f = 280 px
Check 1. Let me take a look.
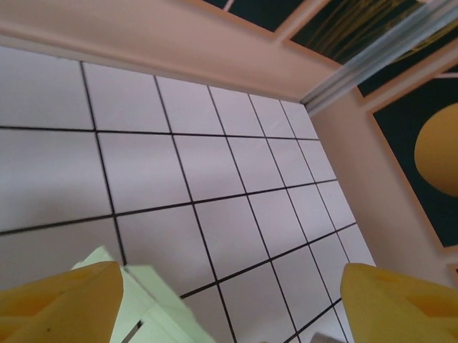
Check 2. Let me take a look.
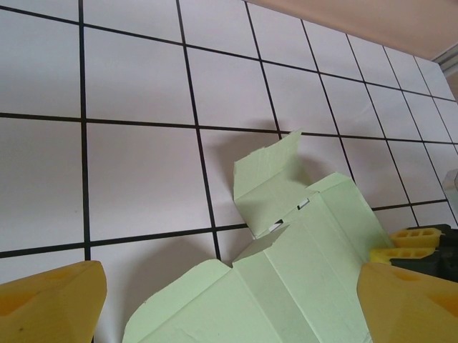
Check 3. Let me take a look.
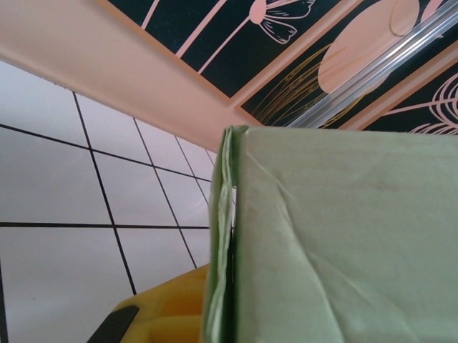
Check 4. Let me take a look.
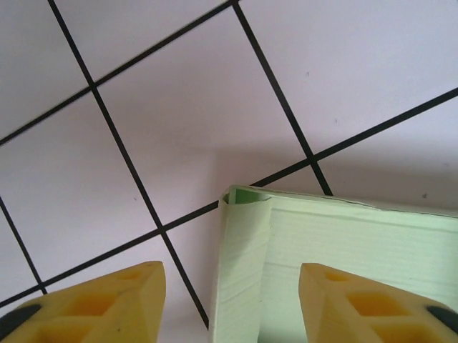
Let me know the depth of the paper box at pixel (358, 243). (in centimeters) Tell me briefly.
15.7 cm, roughly.
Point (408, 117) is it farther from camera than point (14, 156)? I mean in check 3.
Yes.
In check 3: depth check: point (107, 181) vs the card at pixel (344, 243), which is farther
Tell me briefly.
point (107, 181)
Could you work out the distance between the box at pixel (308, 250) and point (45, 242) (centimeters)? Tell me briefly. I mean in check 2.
21.9 cm
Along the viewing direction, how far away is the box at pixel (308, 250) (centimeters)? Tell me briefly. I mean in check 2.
Estimated at 27.3 cm.
